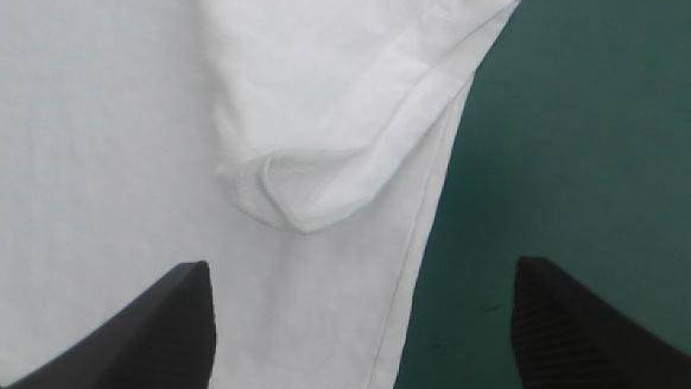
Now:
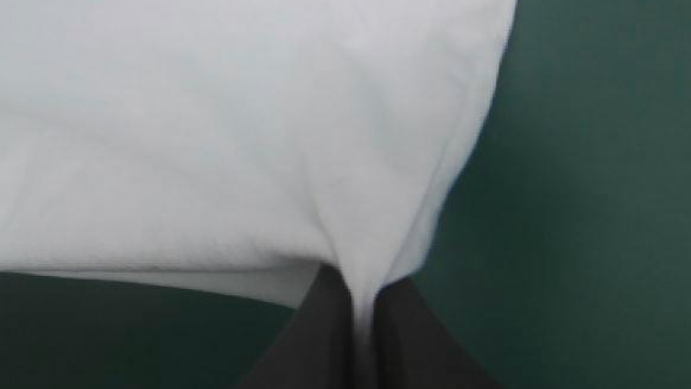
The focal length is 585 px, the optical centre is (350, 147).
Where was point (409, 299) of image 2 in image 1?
on the gripper
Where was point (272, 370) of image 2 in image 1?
on the gripper
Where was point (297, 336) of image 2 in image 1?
on the gripper
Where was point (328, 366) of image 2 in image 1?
on the gripper
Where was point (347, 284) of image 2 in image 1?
on the gripper
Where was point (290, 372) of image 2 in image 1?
on the gripper
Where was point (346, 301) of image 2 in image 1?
on the gripper
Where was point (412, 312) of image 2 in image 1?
on the gripper
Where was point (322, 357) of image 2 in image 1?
on the gripper
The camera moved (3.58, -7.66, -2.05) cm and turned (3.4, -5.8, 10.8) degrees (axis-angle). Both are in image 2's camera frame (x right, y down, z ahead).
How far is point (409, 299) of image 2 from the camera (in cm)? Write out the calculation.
Same point in image 1: it moves with the camera, so can't triangulate
Estimated depth ~ 9.8 cm
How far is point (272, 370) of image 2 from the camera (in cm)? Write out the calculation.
Same point in image 1: it moves with the camera, so can't triangulate
Estimated depth ~ 8.0 cm
